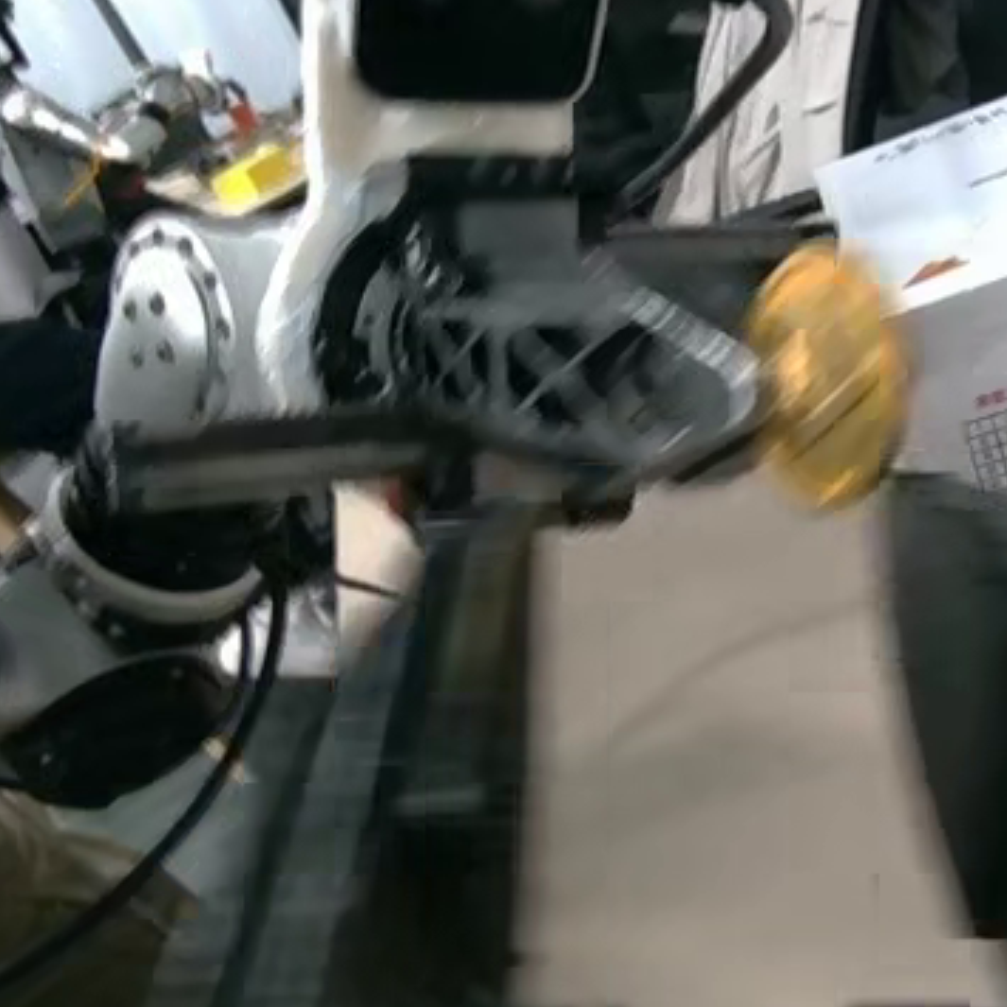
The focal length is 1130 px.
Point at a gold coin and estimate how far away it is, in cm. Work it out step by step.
Pixel: (812, 338)
Edge pixels: (814, 245), (847, 504)
Size in pixels = sqrt((847 - 814)^2 + (504 - 245)^2) = 261 px
Actual size ≈ 2.8 cm
Distance from the camera = focal length * actual size / size in pixels = 1130 * 2.8 / 261 = 12.1 cm
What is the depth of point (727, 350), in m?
0.12
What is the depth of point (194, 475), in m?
0.15
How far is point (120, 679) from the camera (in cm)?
35.0
